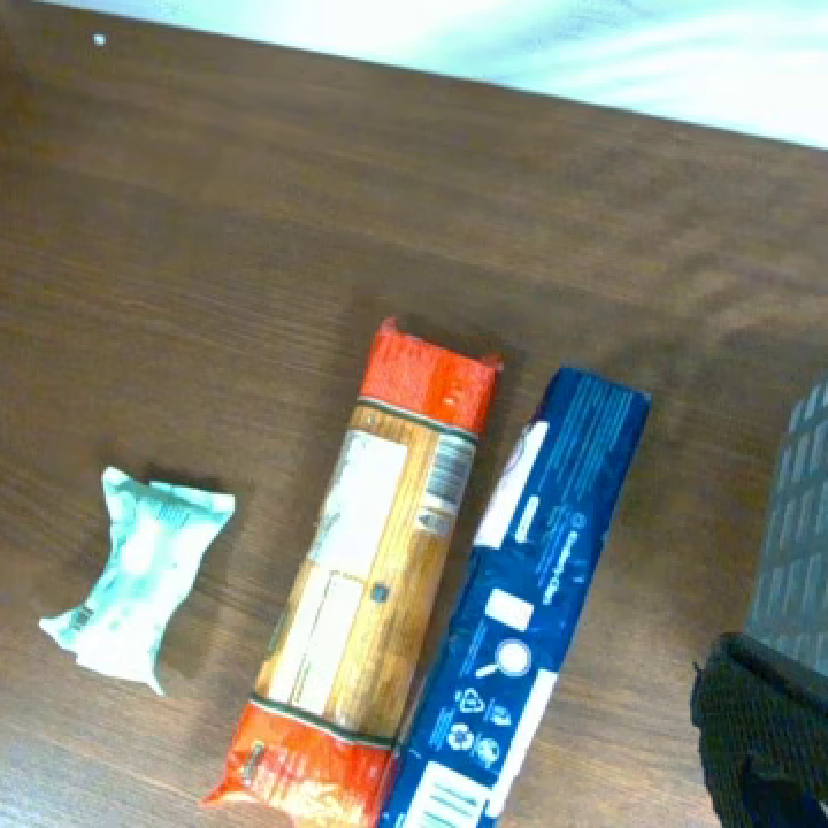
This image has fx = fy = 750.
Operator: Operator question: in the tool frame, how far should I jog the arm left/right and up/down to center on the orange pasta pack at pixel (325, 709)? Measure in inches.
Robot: Left: 0.3 inches, down: 9.9 inches
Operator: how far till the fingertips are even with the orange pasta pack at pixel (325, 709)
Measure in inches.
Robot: Around 8.8 inches
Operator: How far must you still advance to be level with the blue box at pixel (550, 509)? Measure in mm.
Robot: Around 258 millimeters
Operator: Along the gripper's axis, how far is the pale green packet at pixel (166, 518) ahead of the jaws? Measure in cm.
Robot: Around 30.5 centimeters
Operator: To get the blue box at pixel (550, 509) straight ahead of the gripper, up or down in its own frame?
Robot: Down
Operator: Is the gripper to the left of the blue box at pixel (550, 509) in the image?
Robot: Yep
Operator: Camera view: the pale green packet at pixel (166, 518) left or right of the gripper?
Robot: Left
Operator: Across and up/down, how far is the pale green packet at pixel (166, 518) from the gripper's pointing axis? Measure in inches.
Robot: Left: 4.1 inches, down: 7.1 inches
